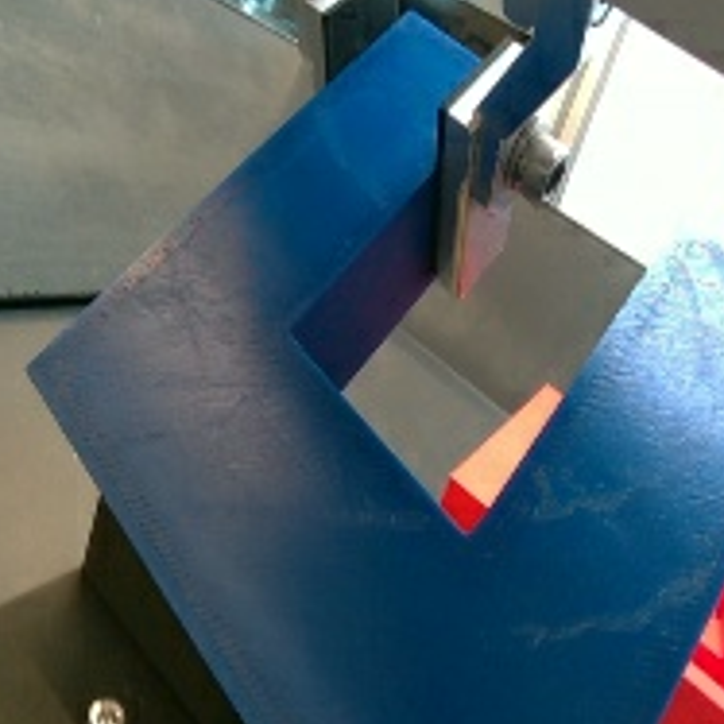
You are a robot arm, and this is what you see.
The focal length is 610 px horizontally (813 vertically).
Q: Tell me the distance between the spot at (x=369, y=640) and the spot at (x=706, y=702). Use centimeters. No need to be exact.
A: 22 cm
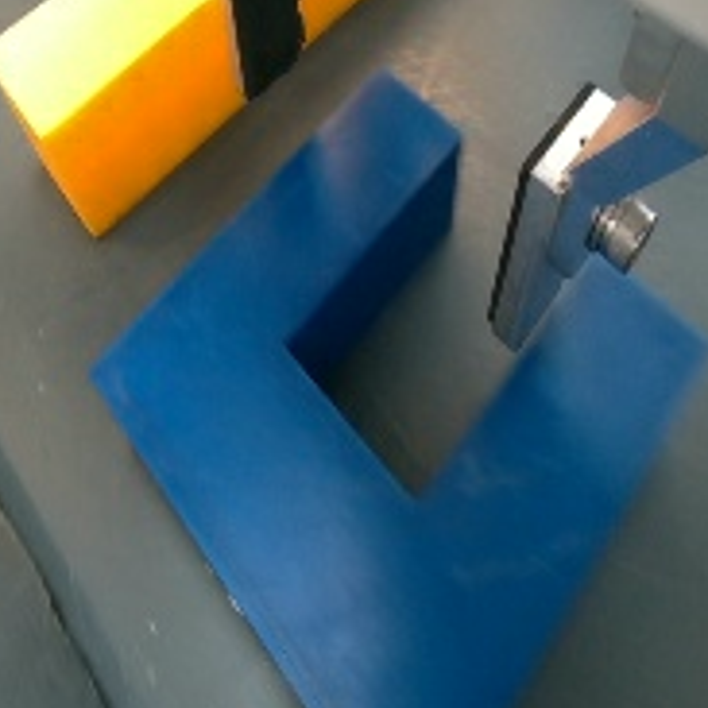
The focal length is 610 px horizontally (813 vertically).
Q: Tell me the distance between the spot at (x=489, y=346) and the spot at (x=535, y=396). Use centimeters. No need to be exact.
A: 4 cm
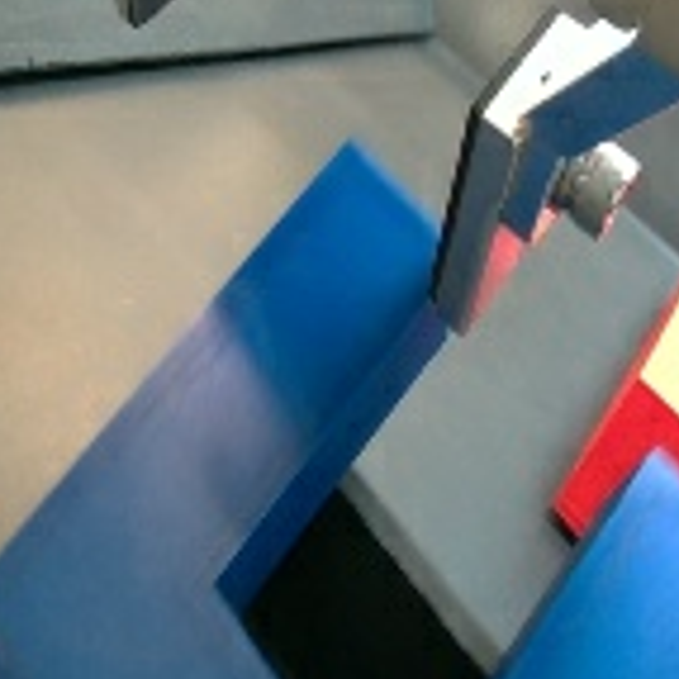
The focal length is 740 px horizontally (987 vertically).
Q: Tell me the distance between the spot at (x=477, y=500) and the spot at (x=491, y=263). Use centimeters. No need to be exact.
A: 15 cm
